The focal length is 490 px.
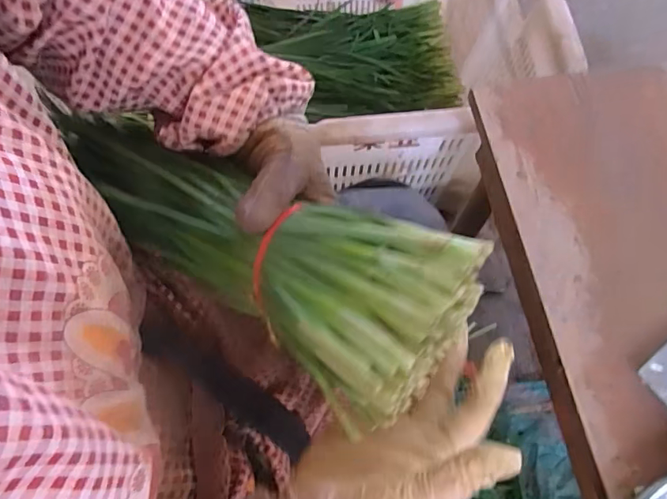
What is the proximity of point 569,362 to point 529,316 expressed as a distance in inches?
3.18

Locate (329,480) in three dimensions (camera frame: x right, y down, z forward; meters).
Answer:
(-0.002, 0.129, 0.274)

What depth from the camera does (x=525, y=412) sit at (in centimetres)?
73.7

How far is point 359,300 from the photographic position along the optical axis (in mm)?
254

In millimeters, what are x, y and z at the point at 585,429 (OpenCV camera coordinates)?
(190, 136, 371)

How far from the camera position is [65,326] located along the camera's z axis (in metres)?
0.215

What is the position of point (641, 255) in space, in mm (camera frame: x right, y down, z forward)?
(262, 5, 419)

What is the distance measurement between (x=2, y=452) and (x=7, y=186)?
11.0 cm

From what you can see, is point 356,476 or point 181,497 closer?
point 356,476

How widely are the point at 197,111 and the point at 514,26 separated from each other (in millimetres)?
559

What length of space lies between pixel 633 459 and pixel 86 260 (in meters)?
0.389

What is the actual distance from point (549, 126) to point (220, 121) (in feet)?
1.031

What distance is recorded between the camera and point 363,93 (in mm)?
763

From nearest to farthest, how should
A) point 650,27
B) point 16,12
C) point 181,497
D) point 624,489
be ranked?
point 16,12 < point 181,497 < point 624,489 < point 650,27

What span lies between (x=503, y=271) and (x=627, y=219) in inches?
15.86

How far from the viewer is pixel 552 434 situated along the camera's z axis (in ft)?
2.391

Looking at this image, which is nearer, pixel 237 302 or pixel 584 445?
pixel 237 302

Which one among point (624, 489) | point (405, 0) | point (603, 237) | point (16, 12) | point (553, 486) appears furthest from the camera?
point (405, 0)

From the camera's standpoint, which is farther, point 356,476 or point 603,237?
point 603,237

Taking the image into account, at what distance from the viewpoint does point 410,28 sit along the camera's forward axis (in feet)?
2.840

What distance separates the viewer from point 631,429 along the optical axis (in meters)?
0.369

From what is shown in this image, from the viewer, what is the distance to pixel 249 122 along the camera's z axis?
12.77 inches

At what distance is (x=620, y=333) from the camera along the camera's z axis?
15.43 inches
